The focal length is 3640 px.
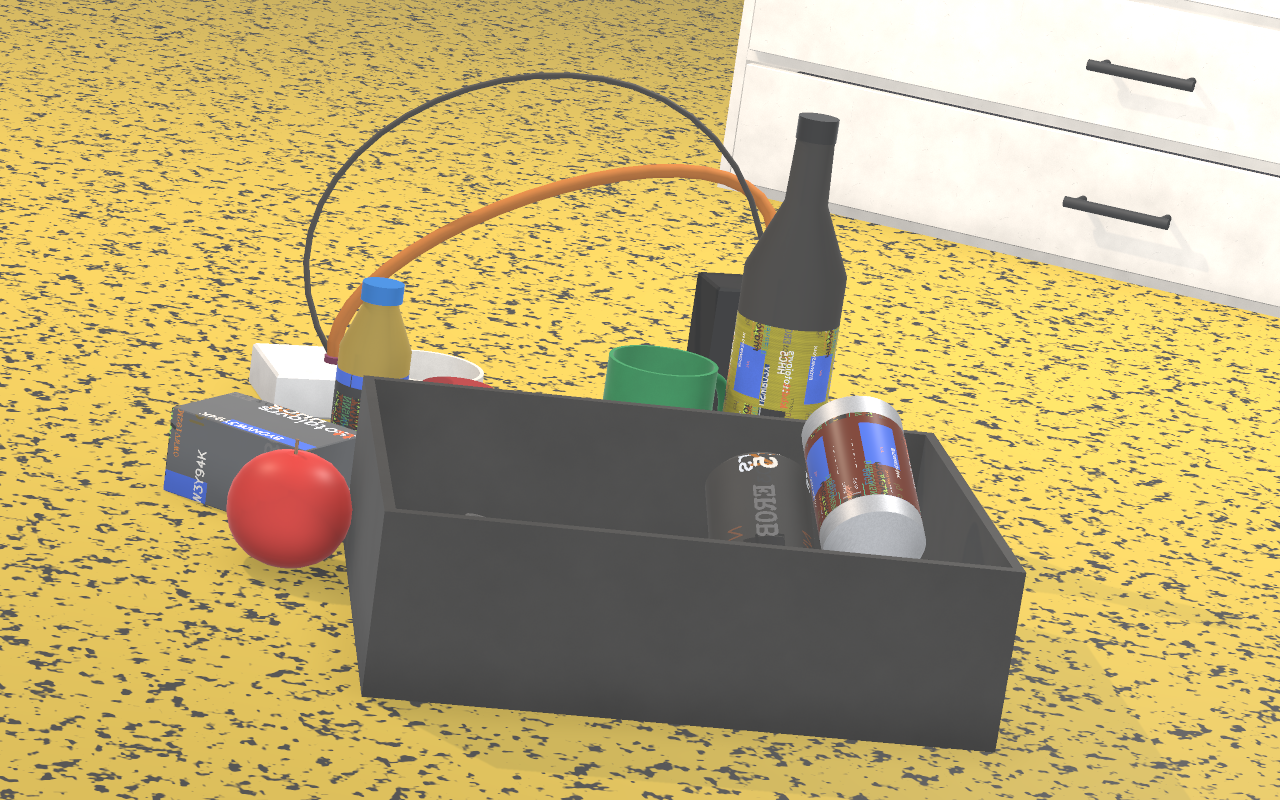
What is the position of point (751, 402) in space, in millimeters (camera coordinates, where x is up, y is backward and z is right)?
(-2, -2669, 82)

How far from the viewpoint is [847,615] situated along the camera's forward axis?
7.392 feet

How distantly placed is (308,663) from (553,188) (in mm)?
714

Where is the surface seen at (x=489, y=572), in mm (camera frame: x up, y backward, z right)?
(-105, -2218, -92)

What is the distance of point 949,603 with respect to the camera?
2259 mm

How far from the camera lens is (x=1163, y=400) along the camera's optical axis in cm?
321.3

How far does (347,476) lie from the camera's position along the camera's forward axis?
2549 millimetres

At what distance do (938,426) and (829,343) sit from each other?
0.378 m

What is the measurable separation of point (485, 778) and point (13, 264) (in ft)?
3.724

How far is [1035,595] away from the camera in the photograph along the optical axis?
2616 mm

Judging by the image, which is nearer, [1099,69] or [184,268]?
[184,268]

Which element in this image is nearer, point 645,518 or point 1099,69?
point 645,518

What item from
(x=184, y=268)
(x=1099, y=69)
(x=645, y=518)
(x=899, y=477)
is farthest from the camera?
(x=1099, y=69)

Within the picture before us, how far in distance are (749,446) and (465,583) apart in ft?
1.196

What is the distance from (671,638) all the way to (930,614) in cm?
16.2

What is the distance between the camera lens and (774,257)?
2.646 meters

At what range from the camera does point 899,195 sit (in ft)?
12.232

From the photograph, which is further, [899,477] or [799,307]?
[799,307]

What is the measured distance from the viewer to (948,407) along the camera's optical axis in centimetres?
308.8

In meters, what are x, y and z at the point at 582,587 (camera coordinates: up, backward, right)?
(-0.115, -2.228, -0.035)

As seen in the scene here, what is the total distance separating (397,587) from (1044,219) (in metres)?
1.583

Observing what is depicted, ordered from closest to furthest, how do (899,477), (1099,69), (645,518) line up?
(899,477)
(645,518)
(1099,69)

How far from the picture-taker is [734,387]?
2.680 meters
